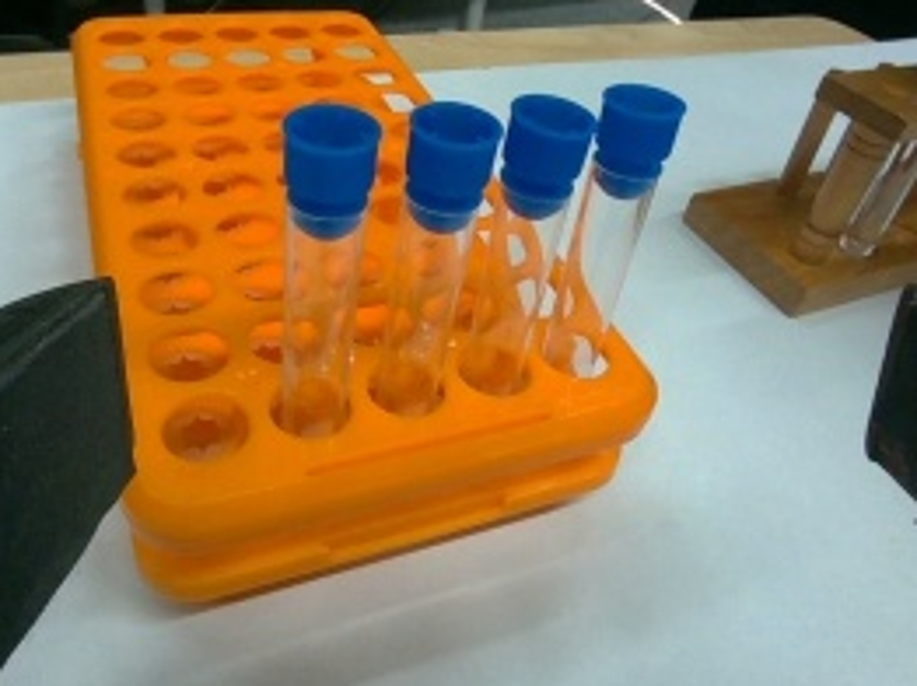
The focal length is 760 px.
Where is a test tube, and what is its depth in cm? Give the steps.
Position in the image: (456, 131)
Endpoints: (396, 251), (464, 266)
Span in the image = sqrt((464 - 396)^2 + (266 - 251)^2) = 70 px
Physical span ≈ 1.3 cm
Depth = focal length * physical span / span in the image = 760 * 1.3 / 70 = 14.1 cm
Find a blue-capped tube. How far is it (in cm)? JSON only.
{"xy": [547, 138], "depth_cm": 13.5}
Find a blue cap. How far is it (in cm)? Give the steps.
Position in the image: (330, 131)
Endpoints: (332, 106), (332, 236)
Span in the image = 236 - 106 = 130 px
Physical span ≈ 2.2 cm
Depth = focal length * physical span / span in the image = 760 * 2.2 / 130 = 12.9 cm
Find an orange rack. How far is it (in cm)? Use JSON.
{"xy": [264, 505], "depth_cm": 15.0}
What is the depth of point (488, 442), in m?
0.17
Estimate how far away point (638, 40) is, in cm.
55.7
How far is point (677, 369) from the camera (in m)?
0.26
